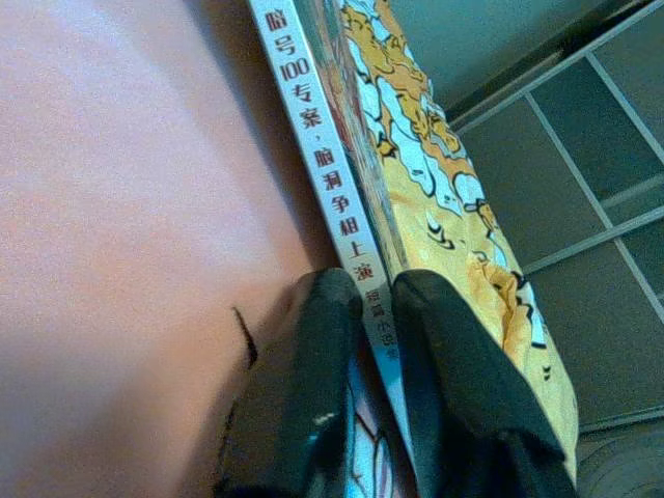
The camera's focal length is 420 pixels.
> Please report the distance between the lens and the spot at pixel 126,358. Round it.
3 in
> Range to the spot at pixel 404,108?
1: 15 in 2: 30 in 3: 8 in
2
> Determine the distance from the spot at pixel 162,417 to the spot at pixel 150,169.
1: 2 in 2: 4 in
1
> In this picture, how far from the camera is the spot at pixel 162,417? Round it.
3 in
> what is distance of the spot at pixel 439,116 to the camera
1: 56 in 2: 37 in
2
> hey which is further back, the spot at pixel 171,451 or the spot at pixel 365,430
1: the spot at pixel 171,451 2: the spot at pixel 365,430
2
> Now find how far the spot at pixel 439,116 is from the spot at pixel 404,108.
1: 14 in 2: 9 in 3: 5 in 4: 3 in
2
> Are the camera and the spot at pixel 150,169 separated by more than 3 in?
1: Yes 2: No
1
